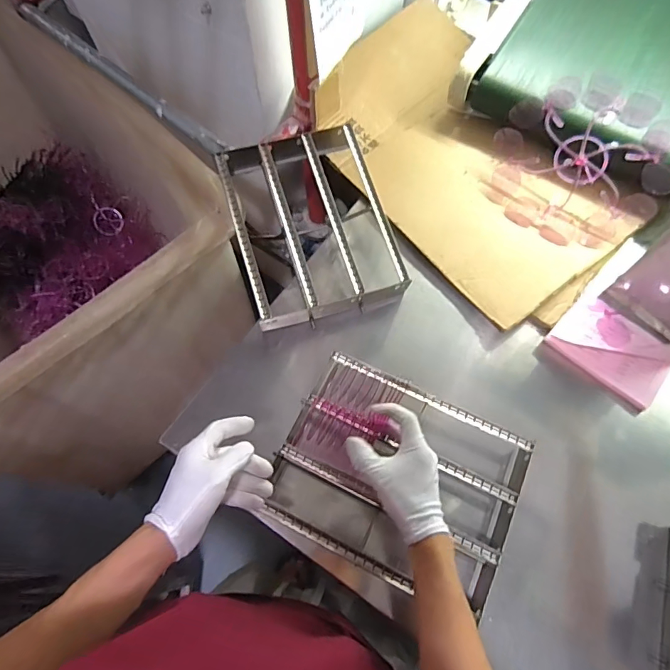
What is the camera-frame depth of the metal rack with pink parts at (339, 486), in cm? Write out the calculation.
Edges: (280, 447), (502, 553)
True size across the view ~ 33.8 cm
Size in pixels = sqrt((502 - 280)**2 + (553 - 447)**2) = 246 px
Focal length ~ 450 px
Depth = focal length * true size / size in pixels = 450 * 33.8 / 246 = 61.8 cm
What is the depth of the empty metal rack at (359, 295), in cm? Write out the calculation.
Edges: (288, 137), (336, 316)
True size across the view ~ 31.1 cm
Size in pixels = sqrt((336 - 288)**2 + (316 - 137)**2) = 185 px
Depth = focal length * true size / size in pixels = 450 * 31.1 / 185 = 75.6 cm
